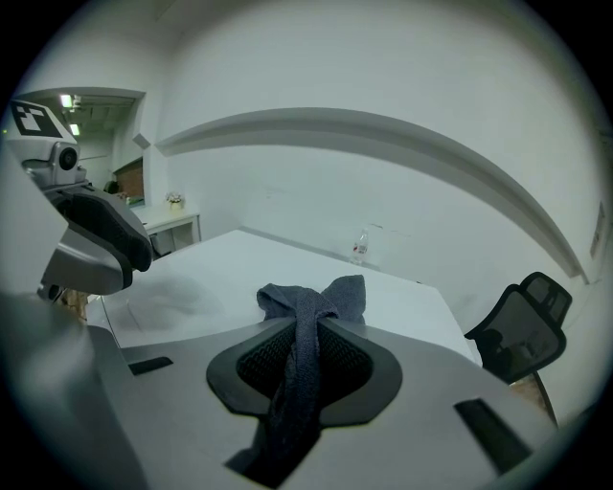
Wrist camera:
How far from the camera would you say the cloth at (312, 304) is? 10.7 cm
How far from the camera would you say point (236, 159) is? 87.1 cm
How far from the camera would you say point (281, 221) is? 91.5 cm
How far from the camera would you say point (377, 134) is? 58.5 cm
How far from the camera would you say point (235, 289) is? 15.3 cm
How far from the camera would you say point (374, 157) is? 63.3 cm
Estimate the camera's range to point (415, 223). 66.5 cm
